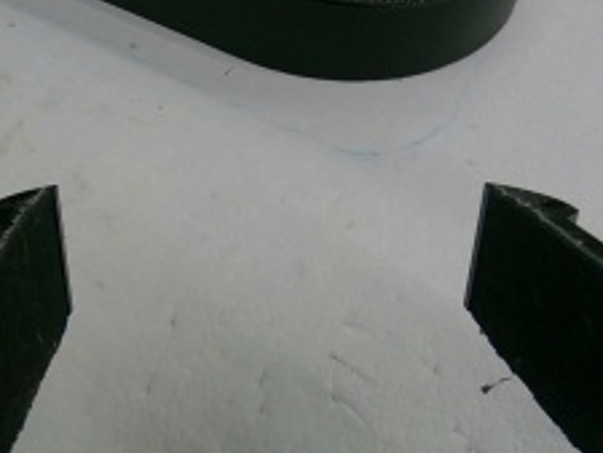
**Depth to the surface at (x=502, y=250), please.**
Around 10.6 centimetres.

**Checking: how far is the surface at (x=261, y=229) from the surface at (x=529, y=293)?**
8.8 centimetres

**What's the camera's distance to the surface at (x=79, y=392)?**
The camera is 13.7 centimetres from the surface at (x=79, y=392).

